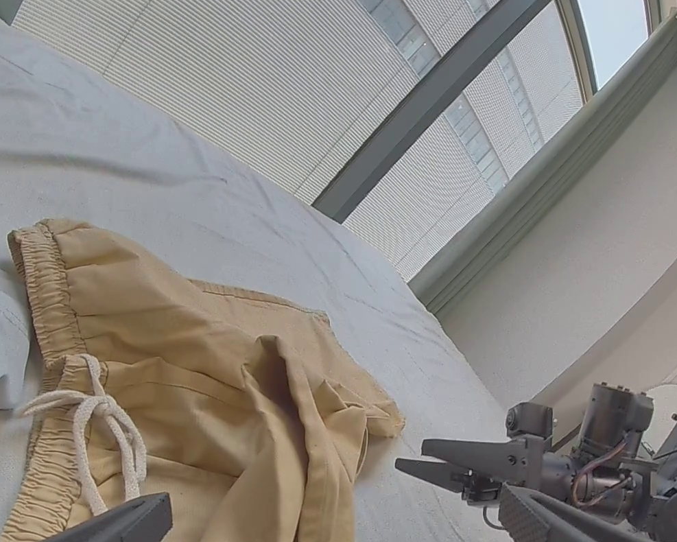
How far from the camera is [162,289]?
24.0 cm

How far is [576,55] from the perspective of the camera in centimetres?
168.8

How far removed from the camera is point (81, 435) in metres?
0.148

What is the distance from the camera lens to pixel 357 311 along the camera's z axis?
763 mm

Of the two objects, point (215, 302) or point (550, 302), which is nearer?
point (215, 302)

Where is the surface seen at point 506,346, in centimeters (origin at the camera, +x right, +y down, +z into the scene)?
(101.6, 43.7, 200.4)

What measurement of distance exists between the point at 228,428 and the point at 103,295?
0.132 meters

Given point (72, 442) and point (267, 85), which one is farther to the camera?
point (267, 85)

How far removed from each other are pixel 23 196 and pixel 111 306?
202mm

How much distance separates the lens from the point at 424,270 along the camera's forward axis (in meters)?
2.020

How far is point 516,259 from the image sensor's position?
2131 mm

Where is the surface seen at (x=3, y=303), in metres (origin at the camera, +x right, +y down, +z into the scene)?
(-0.212, 0.014, 0.171)

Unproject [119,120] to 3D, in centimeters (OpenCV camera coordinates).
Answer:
(-43.9, -31.7, 63.3)

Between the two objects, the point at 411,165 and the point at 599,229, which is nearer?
the point at 411,165

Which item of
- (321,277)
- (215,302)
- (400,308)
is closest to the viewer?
(215,302)

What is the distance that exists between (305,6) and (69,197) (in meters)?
1.140

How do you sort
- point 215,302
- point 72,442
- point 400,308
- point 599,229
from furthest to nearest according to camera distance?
point 599,229 > point 400,308 > point 215,302 > point 72,442

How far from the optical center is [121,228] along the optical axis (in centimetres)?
37.2

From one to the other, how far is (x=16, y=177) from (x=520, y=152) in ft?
7.192

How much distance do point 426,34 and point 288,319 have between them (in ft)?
4.724

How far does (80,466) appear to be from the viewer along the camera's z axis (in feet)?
0.473

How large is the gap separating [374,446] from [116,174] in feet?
1.679

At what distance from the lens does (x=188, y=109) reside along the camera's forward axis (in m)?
1.098
